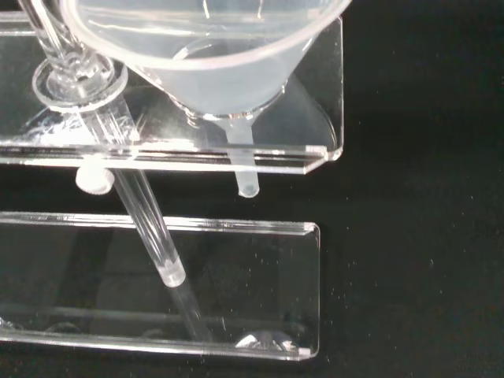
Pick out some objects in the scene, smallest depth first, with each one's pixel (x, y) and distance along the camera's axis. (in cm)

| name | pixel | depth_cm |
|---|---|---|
| translucent plastic funnel | [226, 105] | 15.8 |
| clear glass tube | [78, 73] | 18.3 |
| white plastic cap | [92, 179] | 19.5 |
| clear acrylic rack | [250, 289] | 32.8 |

